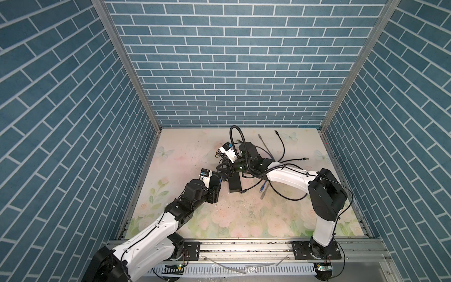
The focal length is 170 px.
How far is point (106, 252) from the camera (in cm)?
42.5
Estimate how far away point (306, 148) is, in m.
1.138
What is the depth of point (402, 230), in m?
0.687
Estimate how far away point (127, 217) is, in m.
0.890
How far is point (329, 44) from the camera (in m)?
0.854
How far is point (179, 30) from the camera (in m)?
0.801
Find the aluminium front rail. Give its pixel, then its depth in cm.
(198, 252), 74.5 cm
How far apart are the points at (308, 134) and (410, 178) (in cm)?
62.5
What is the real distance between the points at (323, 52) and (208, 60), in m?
0.595
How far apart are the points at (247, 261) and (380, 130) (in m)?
0.828
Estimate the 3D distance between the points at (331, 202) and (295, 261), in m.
0.405
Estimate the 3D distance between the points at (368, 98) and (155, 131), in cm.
131.8
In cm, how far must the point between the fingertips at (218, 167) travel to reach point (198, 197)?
21.2
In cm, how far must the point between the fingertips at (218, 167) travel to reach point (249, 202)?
25.3
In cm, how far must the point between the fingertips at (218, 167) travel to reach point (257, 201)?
28.0
